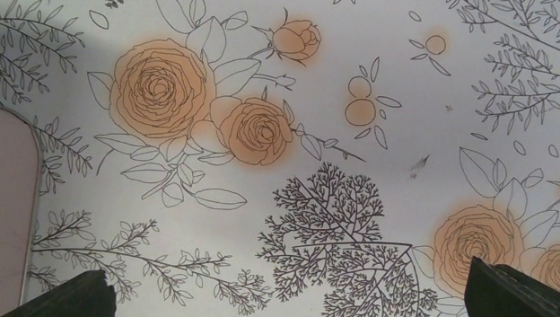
[INFO] measured depth of the spot at (364, 162) (inches): 6.2
[INFO] the spot at (147, 138) depth estimate (inches): 6.0
[INFO] lens-to-spot at (552, 231) distance (inches): 6.4
[INFO] the spot at (67, 204) camera range (inches): 6.0
[INFO] depth reading for the spot at (118, 64) (inches): 5.9
[INFO] the spot at (242, 60) camera distance (inches): 6.0
[INFO] the spot at (371, 252) camera distance (inches): 6.3
